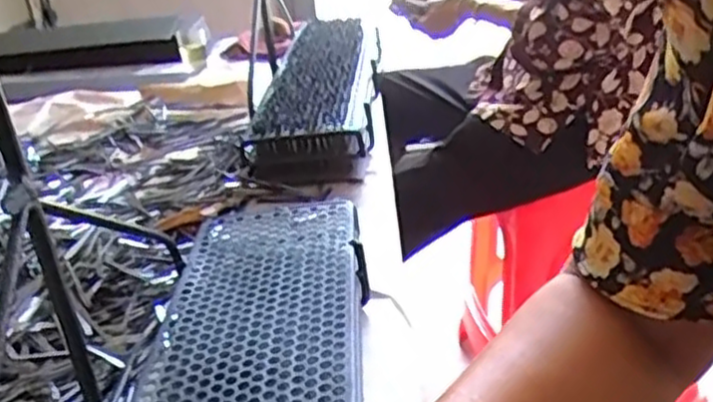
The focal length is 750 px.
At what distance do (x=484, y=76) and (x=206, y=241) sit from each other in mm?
885

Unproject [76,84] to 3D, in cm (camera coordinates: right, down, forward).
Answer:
(-54.1, -22.5, 144.3)

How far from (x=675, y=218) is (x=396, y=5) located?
1.127 m

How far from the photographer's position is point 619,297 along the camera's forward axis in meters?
0.351

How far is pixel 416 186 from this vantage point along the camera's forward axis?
3.938 feet

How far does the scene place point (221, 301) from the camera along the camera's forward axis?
57.5 centimetres

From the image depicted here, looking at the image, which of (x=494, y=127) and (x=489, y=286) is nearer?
(x=494, y=127)

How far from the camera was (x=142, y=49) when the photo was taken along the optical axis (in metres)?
1.502

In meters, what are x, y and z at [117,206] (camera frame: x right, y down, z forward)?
(-0.297, 0.007, 0.926)

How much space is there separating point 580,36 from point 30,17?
1.966 m

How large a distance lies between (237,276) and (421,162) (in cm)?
64.6

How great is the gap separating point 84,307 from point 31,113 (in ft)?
2.466

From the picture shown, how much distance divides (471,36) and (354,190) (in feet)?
2.390

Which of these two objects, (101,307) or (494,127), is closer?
(101,307)

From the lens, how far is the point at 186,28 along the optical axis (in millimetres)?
1643

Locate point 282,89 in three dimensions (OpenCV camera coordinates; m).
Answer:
(-0.103, -0.155, 1.042)

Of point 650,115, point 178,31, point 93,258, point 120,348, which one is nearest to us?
point 650,115

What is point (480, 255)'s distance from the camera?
5.240 ft

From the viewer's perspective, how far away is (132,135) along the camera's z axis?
1.183m

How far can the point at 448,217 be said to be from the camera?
3.914 ft

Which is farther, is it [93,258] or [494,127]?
[494,127]

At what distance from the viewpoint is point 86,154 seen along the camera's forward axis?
1.128 metres

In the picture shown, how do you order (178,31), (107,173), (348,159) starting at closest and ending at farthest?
(348,159), (107,173), (178,31)
